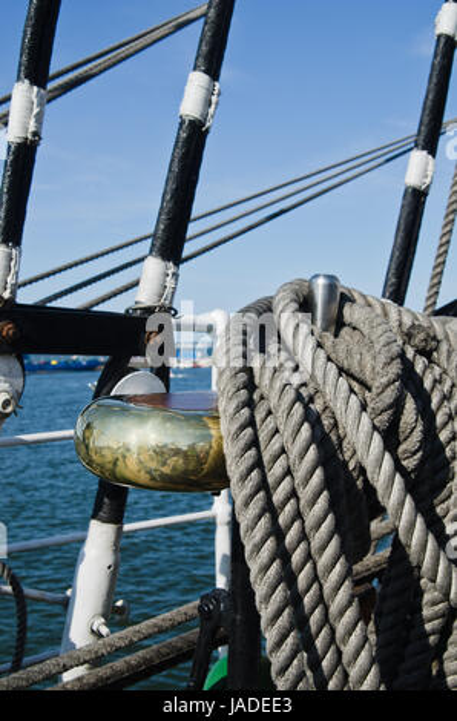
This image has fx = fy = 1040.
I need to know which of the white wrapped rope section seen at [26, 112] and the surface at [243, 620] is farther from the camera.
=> white wrapped rope section seen at [26, 112]
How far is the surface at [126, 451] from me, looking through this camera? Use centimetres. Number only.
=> 134.4
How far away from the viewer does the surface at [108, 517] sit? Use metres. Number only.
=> 2.189
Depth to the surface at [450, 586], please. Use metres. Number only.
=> 1.302
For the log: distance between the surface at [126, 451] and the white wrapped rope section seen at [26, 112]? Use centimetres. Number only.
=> 99.4
